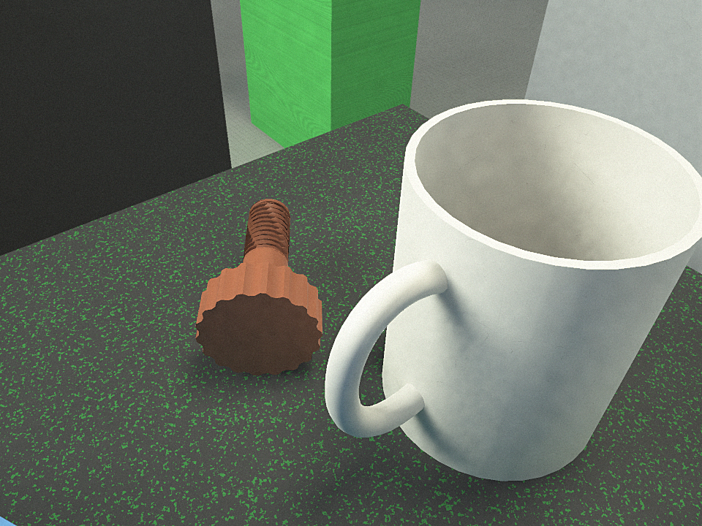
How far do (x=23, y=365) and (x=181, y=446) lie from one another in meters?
0.080

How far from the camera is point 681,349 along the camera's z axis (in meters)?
0.258

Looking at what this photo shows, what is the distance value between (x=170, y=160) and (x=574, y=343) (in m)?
0.597

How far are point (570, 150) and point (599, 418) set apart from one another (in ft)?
0.309

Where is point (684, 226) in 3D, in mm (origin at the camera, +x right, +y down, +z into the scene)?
(96, -10, 171)

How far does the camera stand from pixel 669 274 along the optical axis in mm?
152

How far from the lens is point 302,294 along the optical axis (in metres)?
0.219

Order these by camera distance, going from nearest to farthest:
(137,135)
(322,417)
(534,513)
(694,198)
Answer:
(694,198), (534,513), (322,417), (137,135)

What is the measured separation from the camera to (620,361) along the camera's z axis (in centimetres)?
17.5

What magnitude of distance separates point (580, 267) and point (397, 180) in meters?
0.214

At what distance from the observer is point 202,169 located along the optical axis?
71.1 centimetres

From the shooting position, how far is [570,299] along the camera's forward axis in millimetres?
149

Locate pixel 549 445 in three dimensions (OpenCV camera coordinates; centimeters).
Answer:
(6.6, 6.1, 19.7)

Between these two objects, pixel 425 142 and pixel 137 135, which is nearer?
pixel 425 142

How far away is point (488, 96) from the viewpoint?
212.8 cm

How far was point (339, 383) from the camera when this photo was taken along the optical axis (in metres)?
0.162

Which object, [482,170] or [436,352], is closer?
[436,352]
